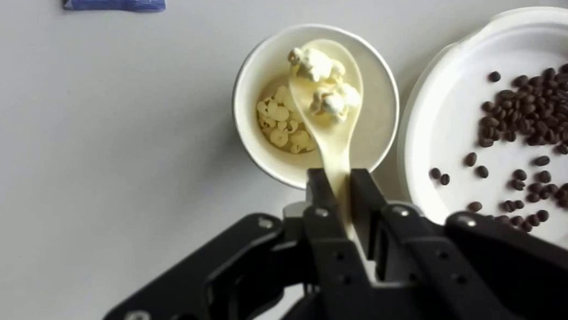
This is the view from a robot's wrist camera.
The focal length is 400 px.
Find the depth of point column 7, row 137. In millimetres, please. Tell me briefly. Point column 7, row 137 sits about 308 millimetres away.
Estimate the distance from the camera to point column 309, row 199. In millimetres, please. Tell me briefly. I'd estimate 153 millimetres.
Estimate depth: point column 323, row 215. In millimetres, please. Tell me briefly. It's about 127 millimetres away.
Quick check: how far is point column 309, row 199 from point column 132, row 181 (millimetres)? Tell me briefly. I'd say 213 millimetres.
Give the depth of point column 484, row 298 relative to the camera. In millimetres, please. Tell me briefly. It's roughly 83 millimetres from the lens.
Tell me how far into the scene point column 178, row 306 sits, measured from the camera. In millimetres, please. Tell me briefly. Somewhere near 88 millimetres.
How far off is point column 323, row 215 from point column 178, row 306 (millimetres)? Tell me briefly. About 55 millimetres, straight-line.
What is the distance between point column 132, row 1 and point column 7, row 137, measured point to point (millimetres)? Tell me briefly. Roughly 146 millimetres in a straight line.
